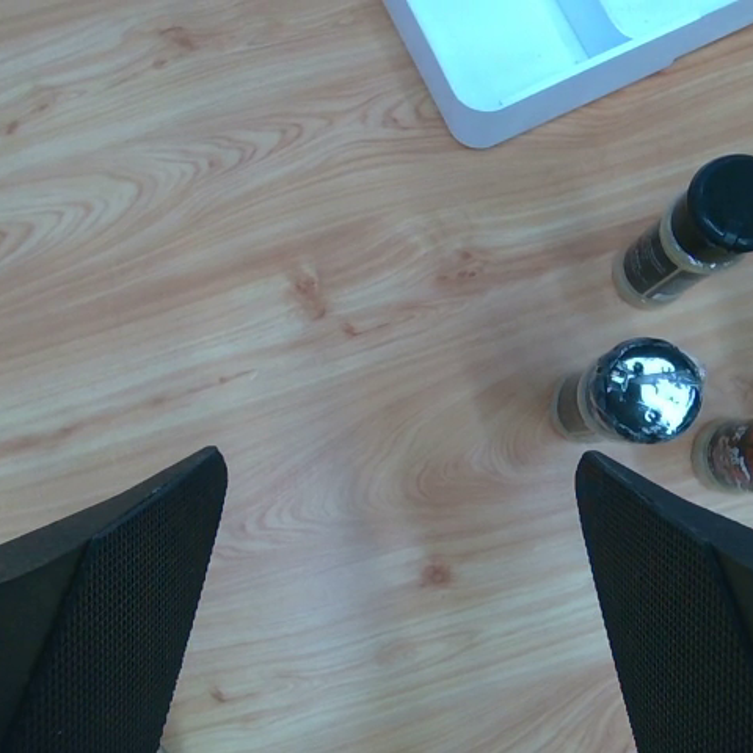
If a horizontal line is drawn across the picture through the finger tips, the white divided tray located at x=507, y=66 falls above it.
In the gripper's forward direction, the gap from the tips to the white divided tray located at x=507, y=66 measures 29 centimeters.
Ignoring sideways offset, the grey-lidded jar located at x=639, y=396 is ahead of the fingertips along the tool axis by 6 centimeters.
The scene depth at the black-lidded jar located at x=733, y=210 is 24 centimeters.
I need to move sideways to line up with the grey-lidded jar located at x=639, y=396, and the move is 9 centimeters right.
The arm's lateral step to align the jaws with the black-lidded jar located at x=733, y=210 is 13 centimeters right.
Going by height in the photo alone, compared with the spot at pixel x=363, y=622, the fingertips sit higher.
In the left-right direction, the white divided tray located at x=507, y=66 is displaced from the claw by 6 centimeters right.
